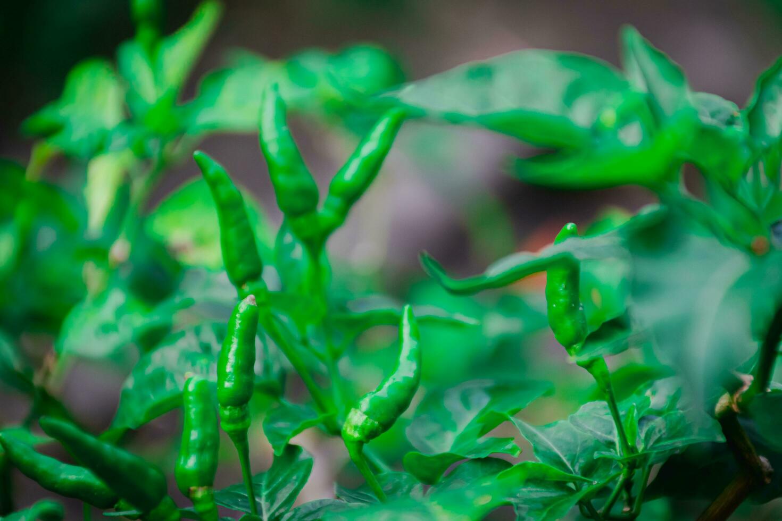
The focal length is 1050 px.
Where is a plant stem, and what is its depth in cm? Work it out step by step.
Pixel: (294, 360)
Edges: (260, 309), (330, 412)
Span in pixels = sqrt((330 - 260)^2 + (412 - 309)^2) = 125 px
Real span ≈ 3.2 cm
Distance = focal length * real span / span in pixels = 1050 * 3.2 / 125 = 26.9 cm
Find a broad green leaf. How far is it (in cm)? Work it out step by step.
Pixel: (520, 96)
Edges: (379, 98), (628, 89)
Span in pixels = sqrt((628 - 379)^2 + (98 - 89)^2) = 249 px
Real span ≈ 7.0 cm
Distance = focal length * real span / span in pixels = 1050 * 7.0 / 249 = 29.5 cm
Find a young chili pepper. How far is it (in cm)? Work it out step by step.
Pixel: (239, 383)
Edges: (239, 303), (252, 512)
Span in pixels = sqrt((252 - 239)^2 + (512 - 303)^2) = 209 px
Real span ≈ 4.8 cm
Distance = focal length * real span / span in pixels = 1050 * 4.8 / 209 = 24.1 cm
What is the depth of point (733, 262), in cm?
22.6
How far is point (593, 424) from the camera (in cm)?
25.7
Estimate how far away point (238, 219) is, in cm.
26.3
